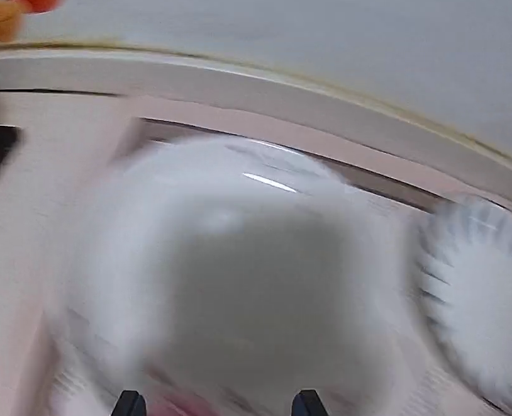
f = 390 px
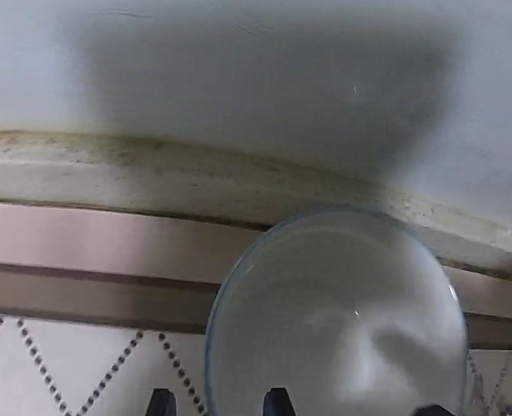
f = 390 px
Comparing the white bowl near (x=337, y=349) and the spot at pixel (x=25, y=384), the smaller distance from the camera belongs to the spot at pixel (x=25, y=384).
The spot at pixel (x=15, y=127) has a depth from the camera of 17.9 centimetres.
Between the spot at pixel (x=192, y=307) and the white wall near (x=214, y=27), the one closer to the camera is the white wall near (x=214, y=27).
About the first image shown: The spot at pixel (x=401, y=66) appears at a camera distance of 29.9 centimetres.
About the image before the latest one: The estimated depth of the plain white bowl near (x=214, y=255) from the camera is 26.2 centimetres.
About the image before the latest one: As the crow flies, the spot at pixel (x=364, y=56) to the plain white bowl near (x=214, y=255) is 20.6 centimetres.
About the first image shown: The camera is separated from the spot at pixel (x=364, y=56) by 30.0 centimetres.
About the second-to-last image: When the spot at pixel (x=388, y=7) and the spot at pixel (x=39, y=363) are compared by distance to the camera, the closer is the spot at pixel (x=39, y=363).
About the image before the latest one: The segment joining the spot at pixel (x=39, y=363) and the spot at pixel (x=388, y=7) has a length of 34.9 centimetres.
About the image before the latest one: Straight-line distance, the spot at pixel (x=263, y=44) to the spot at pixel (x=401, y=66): 11.6 centimetres.
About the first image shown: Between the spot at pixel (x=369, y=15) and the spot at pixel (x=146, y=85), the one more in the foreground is the spot at pixel (x=369, y=15).
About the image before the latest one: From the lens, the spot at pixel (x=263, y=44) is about 30.7 centimetres away.
